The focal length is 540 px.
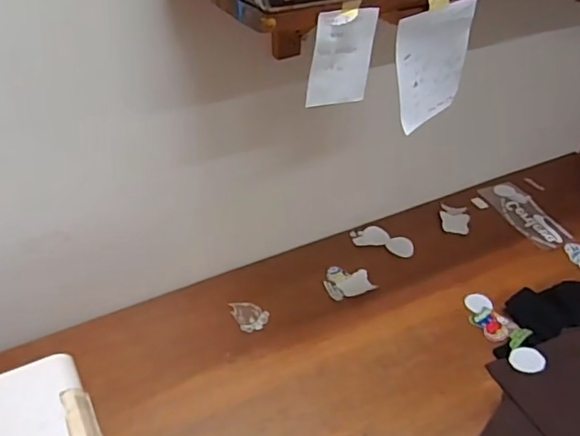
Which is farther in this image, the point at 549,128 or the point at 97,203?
the point at 549,128

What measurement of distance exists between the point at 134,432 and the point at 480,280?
788 mm

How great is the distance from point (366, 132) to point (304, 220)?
0.806 feet

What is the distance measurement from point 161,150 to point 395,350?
1.923 ft

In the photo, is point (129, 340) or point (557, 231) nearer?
point (129, 340)

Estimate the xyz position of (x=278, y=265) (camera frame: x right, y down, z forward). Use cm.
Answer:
(-2.6, 10.7, 122.8)

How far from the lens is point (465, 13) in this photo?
65.1 centimetres

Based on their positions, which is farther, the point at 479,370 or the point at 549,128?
the point at 549,128

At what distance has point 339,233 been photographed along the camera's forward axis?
130.2 cm

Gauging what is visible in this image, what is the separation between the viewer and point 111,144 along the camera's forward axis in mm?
984

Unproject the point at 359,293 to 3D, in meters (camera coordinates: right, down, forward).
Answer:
(0.144, 0.157, 1.148)

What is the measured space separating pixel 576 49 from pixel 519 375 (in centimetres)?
97.5

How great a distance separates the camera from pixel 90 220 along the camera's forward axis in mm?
1024

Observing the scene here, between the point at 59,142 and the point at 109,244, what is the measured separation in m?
0.233

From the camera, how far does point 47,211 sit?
0.978 metres

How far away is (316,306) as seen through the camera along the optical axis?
44.01 inches

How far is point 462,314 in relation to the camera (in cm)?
111.7

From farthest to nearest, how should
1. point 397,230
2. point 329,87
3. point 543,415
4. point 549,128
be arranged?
point 549,128
point 397,230
point 543,415
point 329,87

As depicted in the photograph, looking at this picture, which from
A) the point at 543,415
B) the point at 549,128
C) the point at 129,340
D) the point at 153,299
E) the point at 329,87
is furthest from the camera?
the point at 549,128

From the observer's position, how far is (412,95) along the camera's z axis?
2.255 feet

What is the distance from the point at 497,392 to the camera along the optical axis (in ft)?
3.217

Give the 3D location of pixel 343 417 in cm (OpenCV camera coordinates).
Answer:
(9.0, 33.7, 92.3)

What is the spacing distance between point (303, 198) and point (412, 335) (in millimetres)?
377
